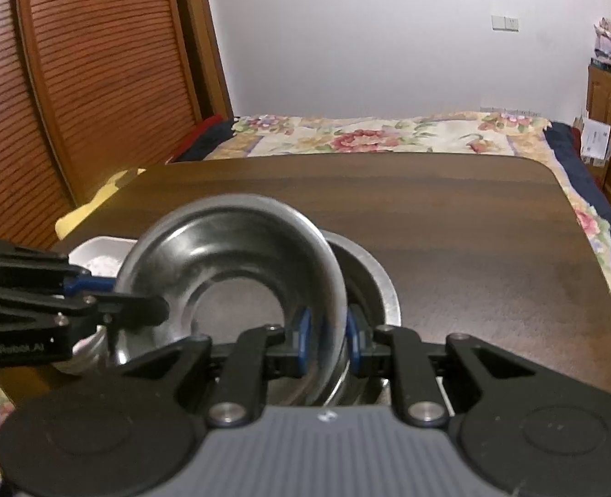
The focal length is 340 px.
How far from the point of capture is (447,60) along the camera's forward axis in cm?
173.1

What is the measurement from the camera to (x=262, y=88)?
7.484ft

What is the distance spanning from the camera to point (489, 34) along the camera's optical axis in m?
1.519

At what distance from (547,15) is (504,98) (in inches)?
26.29

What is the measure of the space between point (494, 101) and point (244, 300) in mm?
2234

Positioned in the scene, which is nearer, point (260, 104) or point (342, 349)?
point (342, 349)

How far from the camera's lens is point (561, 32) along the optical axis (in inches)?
50.85

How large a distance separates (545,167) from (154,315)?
1.468 feet

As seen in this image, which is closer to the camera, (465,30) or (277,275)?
(277,275)

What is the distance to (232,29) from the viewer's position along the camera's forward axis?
2.034 m

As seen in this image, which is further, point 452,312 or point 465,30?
point 465,30

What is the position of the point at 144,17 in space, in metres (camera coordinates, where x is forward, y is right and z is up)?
(0.968, -0.639, 0.871)

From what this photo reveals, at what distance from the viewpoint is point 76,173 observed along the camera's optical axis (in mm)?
873

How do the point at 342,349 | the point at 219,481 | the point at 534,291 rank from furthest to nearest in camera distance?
the point at 534,291 > the point at 342,349 > the point at 219,481

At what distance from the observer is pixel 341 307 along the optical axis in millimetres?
143

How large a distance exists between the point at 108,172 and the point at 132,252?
1040mm

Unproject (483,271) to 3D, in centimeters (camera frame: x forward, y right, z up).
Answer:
(24.4, 14.2, -2.0)

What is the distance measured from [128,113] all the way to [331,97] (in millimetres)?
1496

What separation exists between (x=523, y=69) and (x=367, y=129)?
4.165ft

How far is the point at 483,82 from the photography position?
1.729 metres

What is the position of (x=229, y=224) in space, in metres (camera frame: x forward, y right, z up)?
(0.183, -0.042, 0.013)

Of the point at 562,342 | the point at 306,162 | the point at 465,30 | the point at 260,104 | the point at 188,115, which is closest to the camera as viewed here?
the point at 562,342

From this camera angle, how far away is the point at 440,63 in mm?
1763
